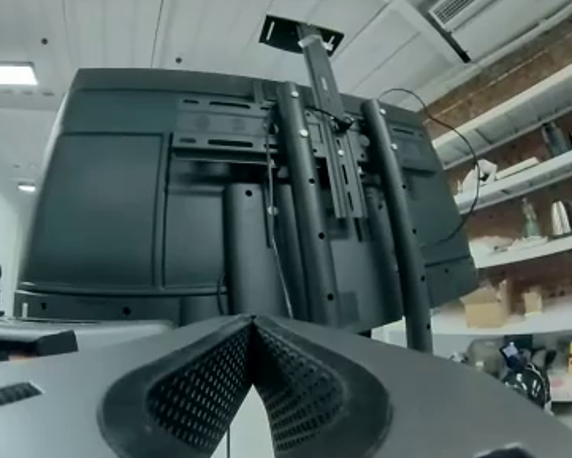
From the lens, the spot at pixel column 213, row 225 is about 44.0 cm away.
The spot at pixel column 300, row 73 and the spot at pixel column 240, row 219 differ in depth, and the closer of them is the spot at pixel column 240, row 219.
The distance between the lens and the spot at pixel column 138, row 298 is 34.7 cm.
The estimated depth of the spot at pixel column 202, row 186 from the camera is 45.2 cm.
